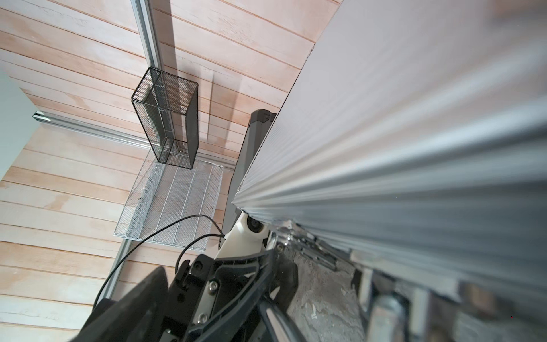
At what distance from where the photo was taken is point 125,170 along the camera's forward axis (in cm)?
83.1

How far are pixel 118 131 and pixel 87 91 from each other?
200mm

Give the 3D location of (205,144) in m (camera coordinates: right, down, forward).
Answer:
(-0.254, -0.103, 0.851)

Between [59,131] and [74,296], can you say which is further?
[59,131]

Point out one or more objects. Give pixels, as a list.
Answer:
- silver case (414, 148)

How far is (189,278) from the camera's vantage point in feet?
0.52

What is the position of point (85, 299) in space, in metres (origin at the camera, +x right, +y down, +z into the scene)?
(-0.603, 0.419, 0.651)

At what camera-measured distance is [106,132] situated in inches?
32.89

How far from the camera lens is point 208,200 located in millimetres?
800

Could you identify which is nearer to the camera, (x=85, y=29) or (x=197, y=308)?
(x=197, y=308)

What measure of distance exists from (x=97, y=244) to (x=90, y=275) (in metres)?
0.10

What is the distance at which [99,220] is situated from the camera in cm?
74.3

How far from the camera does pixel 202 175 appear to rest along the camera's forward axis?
831 millimetres

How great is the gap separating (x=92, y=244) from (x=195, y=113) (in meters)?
0.61

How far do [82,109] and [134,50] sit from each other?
1.471 ft

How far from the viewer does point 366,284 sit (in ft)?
0.28

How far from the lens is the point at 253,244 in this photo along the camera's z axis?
20.6 centimetres

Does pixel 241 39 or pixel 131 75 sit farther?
pixel 131 75
